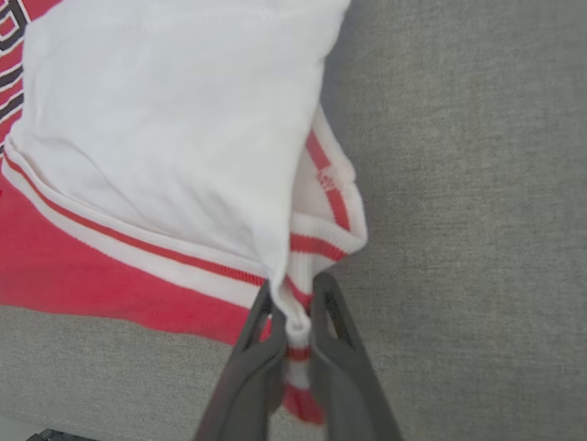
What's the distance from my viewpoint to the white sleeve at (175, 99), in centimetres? 12.5 centimetres
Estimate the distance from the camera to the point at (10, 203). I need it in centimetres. 18.9 centimetres
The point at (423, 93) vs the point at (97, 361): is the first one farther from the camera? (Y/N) N
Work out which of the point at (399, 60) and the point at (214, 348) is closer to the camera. the point at (399, 60)
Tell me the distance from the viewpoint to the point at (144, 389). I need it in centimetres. 17.5 centimetres
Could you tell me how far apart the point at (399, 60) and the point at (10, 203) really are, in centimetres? 17.9 centimetres
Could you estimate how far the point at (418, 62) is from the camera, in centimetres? 13.0 centimetres
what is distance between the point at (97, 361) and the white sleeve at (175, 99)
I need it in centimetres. 13.1 centimetres
